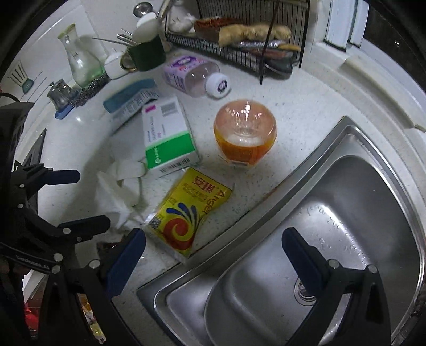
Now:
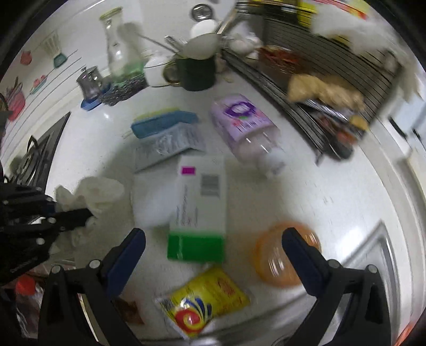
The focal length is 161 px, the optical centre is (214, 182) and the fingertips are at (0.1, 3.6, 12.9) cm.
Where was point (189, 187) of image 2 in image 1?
[154, 116]
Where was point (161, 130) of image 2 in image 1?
[128, 99]
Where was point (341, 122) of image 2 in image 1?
[270, 48]
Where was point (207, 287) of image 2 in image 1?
[186, 189]
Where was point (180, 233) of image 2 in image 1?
[154, 145]
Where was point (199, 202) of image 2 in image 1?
[163, 120]
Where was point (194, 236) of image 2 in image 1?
[165, 141]
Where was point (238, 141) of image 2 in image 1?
[185, 78]
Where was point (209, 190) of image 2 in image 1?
[169, 111]
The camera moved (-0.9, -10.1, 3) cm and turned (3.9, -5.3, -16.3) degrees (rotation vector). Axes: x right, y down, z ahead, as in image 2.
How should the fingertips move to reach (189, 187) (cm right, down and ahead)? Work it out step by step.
Match in image 1: (154, 116)
Lens distortion: too large to triangulate
Estimated depth: about 18.3 cm
Right of the camera = (x - centre x) * depth / focal length = (189 - 214) * 18.3 / 161 = -2.8 cm
Down from the camera = (y - centre y) * depth / focal length = (187 - 182) * 18.3 / 161 = 0.6 cm
Offset = (right, down, depth) - fingertips = (-2.8, 0.6, 18.3) - (0.1, 3.6, 12.9) = (-2.9, -3.0, 5.4) cm
Between the fingers? no
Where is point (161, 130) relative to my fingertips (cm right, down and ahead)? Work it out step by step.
Match in image 1: (128, 99)
Lens distortion: too large to triangulate
Estimated depth: about 26.7 cm
Right of the camera: about -9.6 cm
Down from the camera: about -9.3 cm
Offset = (right, down, depth) - fingertips = (-9.6, -9.3, 26.7) - (0.1, 3.6, 12.9) = (-9.7, -12.9, 13.8) cm
Between the fingers? no
